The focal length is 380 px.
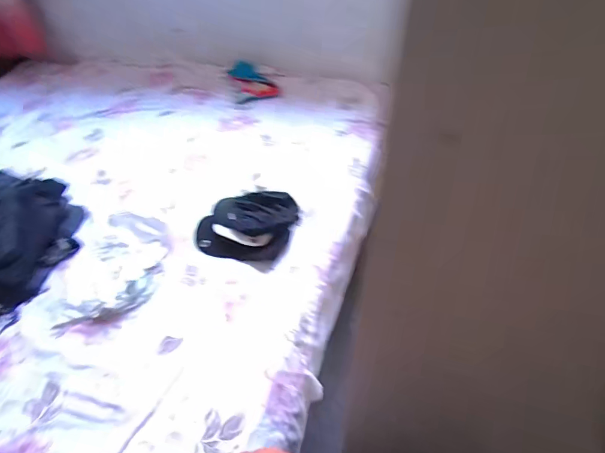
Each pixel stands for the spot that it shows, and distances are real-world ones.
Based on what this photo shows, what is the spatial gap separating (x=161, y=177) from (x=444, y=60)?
3.069ft

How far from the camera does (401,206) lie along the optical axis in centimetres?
89.6

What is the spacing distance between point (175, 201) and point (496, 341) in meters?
1.005

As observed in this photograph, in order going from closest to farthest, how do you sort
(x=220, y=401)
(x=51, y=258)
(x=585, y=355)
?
(x=585, y=355) → (x=220, y=401) → (x=51, y=258)

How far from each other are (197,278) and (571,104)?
0.880 m

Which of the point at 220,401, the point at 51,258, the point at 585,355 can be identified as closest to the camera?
the point at 585,355

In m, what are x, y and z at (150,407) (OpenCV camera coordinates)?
(-0.330, 0.393, 0.769)

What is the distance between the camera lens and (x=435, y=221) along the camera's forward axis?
0.886 meters

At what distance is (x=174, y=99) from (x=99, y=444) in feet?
4.707

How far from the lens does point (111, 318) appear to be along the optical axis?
90.9 centimetres

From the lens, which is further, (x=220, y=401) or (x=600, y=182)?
(x=220, y=401)

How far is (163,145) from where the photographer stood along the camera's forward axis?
143.0 cm

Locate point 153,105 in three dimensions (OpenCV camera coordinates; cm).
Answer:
(-68.3, -55.0, 168.8)

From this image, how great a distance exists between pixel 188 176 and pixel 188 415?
0.802 m

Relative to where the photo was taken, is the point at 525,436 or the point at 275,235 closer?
the point at 525,436

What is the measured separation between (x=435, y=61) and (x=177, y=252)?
79.2 cm

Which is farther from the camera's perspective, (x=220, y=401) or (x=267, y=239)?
(x=267, y=239)

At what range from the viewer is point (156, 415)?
76.2 centimetres

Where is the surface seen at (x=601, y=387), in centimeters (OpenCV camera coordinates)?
(50.2, 27.5, 67.1)

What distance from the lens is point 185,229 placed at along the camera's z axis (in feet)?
3.596

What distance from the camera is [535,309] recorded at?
2.485 feet

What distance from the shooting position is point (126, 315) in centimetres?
91.3

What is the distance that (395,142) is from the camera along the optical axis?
0.893 metres
